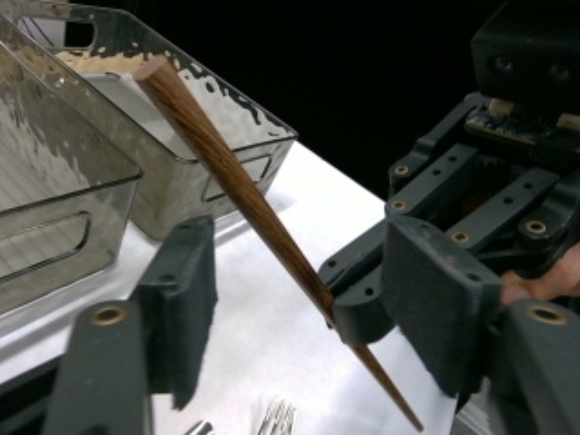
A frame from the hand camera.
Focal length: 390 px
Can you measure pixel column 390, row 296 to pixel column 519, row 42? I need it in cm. I get 11.1 centimeters.
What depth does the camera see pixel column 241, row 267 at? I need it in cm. 31.4 centimeters.
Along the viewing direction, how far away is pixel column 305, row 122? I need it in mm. About 1219 millimeters.
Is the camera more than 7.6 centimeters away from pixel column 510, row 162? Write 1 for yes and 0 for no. 1
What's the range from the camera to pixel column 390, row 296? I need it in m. I'd estimate 0.094 meters.
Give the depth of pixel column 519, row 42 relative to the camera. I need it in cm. The camera is 14.4 centimeters from pixel column 519, row 42.
